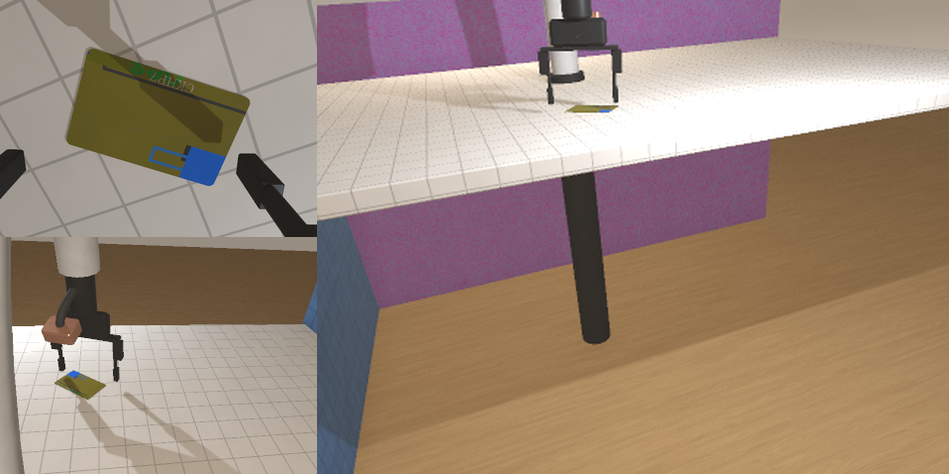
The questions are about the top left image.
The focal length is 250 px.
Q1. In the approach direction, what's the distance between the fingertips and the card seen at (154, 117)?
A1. 13 mm

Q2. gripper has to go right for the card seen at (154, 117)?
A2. yep

